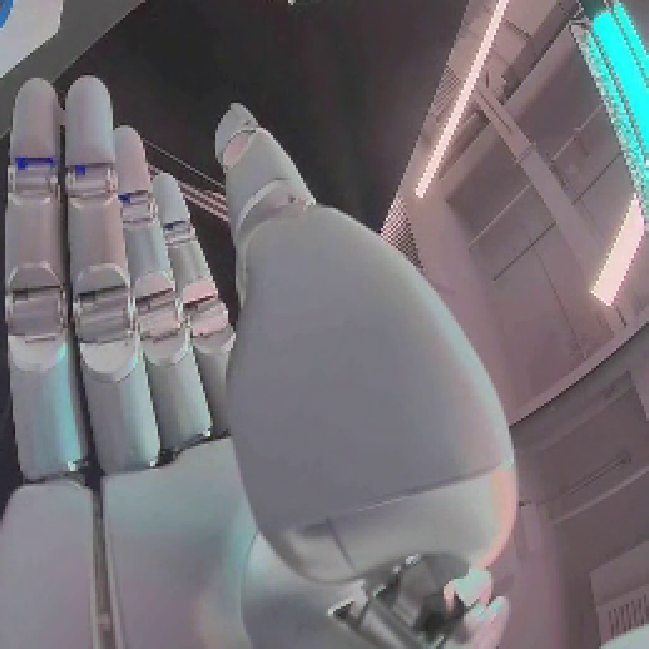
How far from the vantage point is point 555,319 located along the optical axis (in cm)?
237.2

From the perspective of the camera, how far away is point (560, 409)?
1.569m

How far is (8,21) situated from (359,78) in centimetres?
120.1

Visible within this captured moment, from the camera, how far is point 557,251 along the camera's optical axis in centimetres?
238.9

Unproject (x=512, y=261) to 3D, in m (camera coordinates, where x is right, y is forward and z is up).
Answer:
(1.641, 2.714, 0.365)

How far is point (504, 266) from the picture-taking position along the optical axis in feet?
9.027

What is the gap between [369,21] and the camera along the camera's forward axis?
103.3 centimetres

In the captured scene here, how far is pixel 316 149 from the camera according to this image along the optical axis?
121.9 centimetres

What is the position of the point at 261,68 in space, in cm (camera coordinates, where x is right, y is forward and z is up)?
(-20.1, 98.9, 69.1)

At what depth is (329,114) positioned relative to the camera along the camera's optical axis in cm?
116.9

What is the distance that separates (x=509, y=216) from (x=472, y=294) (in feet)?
2.358

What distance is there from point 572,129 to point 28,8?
3164 millimetres

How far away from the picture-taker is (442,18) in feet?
3.675

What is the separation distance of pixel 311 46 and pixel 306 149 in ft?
1.027

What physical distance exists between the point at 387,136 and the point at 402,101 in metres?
0.135

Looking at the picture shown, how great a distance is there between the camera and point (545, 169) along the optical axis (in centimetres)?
203.5

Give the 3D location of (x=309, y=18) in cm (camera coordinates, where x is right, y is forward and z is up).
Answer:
(-2.9, 95.7, 83.3)
